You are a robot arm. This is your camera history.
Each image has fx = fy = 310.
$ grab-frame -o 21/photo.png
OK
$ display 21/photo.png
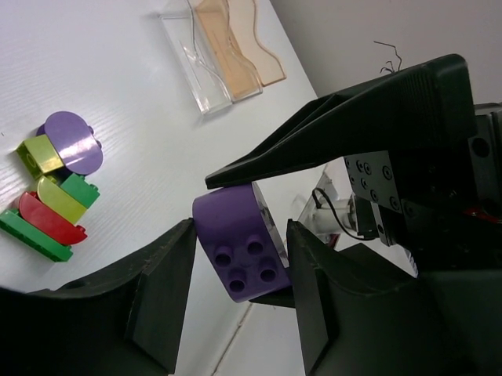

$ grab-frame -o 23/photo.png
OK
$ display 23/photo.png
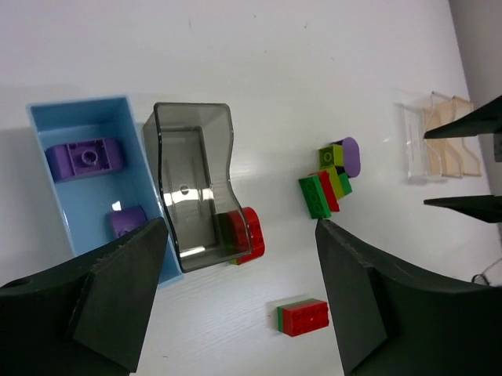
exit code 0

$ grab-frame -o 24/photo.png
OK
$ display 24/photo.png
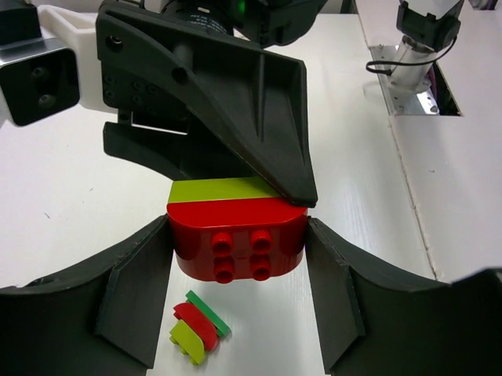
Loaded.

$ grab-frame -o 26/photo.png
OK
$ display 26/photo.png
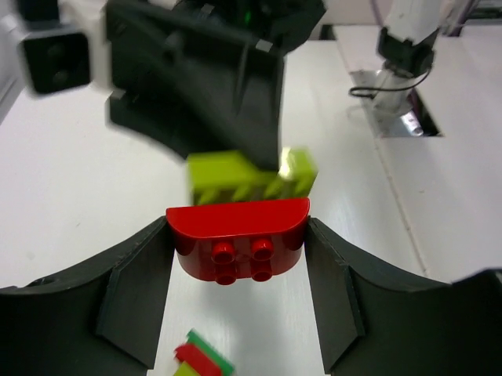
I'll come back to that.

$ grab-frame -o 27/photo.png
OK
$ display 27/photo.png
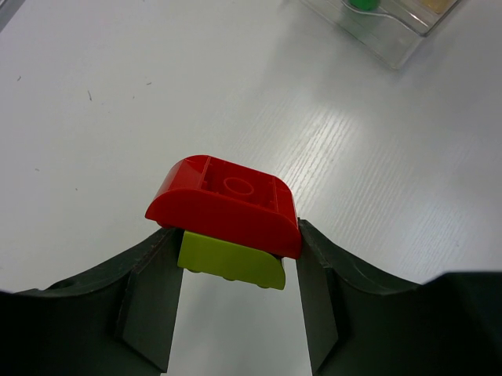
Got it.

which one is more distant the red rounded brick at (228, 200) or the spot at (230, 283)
the spot at (230, 283)

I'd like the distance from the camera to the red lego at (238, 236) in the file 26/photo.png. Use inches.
4.9 in

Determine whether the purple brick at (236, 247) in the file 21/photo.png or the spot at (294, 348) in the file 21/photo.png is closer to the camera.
the purple brick at (236, 247) in the file 21/photo.png

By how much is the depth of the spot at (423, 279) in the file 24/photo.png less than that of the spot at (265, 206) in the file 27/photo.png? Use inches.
1.9 in

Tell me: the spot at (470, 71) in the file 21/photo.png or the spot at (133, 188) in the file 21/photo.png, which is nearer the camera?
the spot at (133, 188) in the file 21/photo.png

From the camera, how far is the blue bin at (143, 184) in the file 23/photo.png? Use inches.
11.2 in

